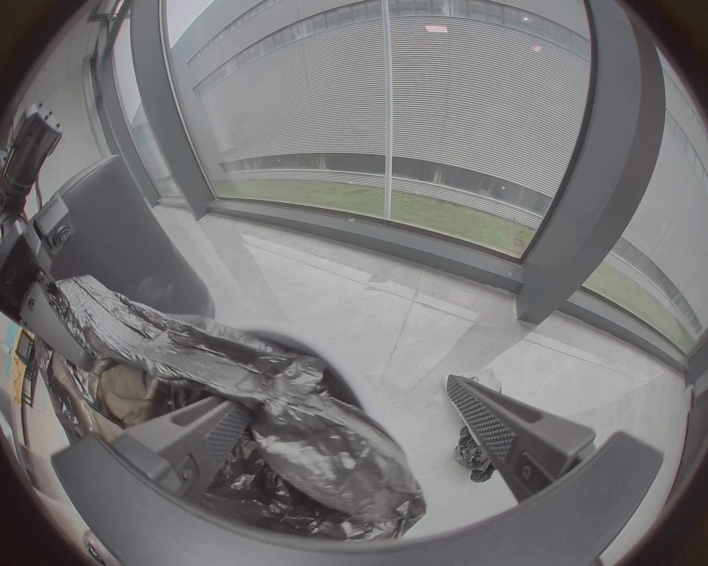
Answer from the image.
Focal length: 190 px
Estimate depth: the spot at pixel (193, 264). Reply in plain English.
Maybe 59.4 cm.
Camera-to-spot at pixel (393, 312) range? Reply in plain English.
That's 41.0 cm.
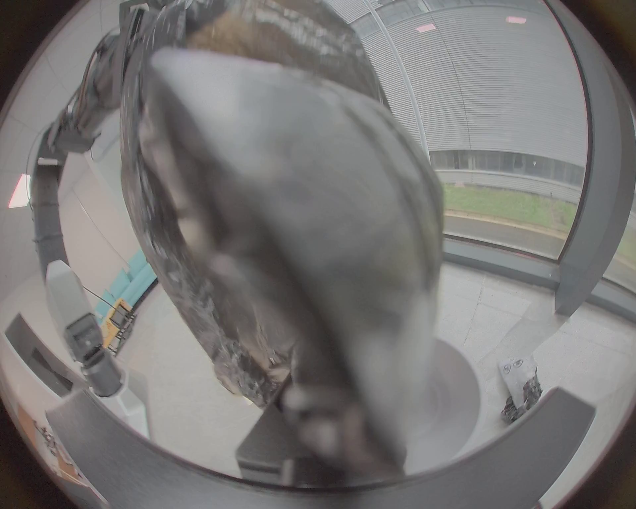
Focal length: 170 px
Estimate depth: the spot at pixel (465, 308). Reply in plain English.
Maybe 38.8 cm.
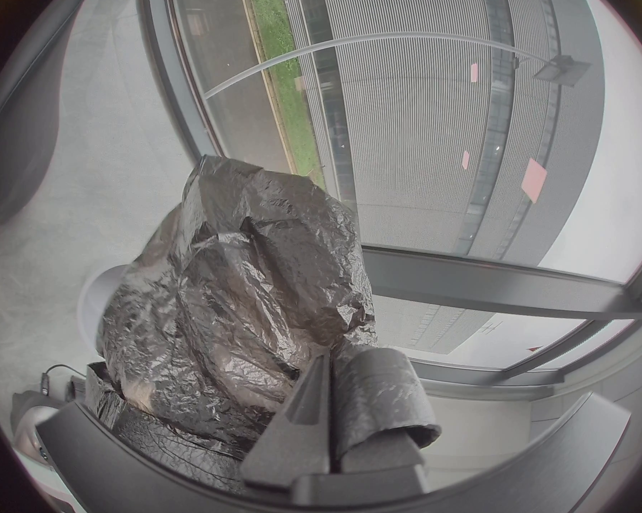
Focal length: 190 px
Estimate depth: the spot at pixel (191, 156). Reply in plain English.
Maybe 52.0 cm.
